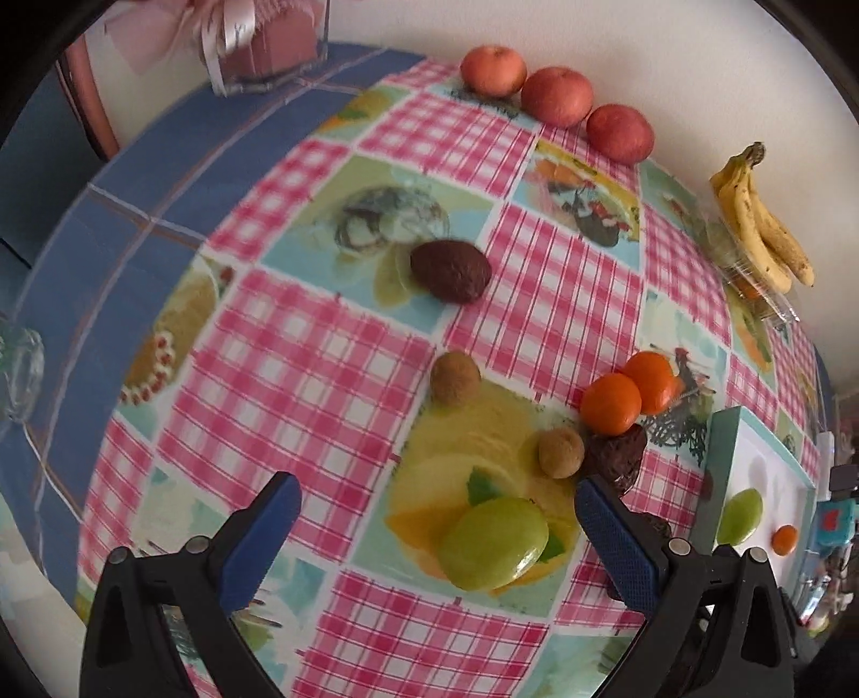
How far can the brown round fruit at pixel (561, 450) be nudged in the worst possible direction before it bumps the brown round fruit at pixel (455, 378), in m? Approx. 0.041 m
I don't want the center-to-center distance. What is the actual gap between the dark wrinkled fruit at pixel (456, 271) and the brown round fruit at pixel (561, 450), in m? Approx. 0.076 m
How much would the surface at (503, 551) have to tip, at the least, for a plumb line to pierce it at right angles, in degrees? Approx. 9 degrees
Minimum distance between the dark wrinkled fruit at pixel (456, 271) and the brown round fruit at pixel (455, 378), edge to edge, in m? Approx. 0.029 m
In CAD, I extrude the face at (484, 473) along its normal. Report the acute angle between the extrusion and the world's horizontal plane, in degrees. Approx. 90 degrees
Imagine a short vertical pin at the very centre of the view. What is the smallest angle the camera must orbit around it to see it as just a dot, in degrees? Approx. 21 degrees
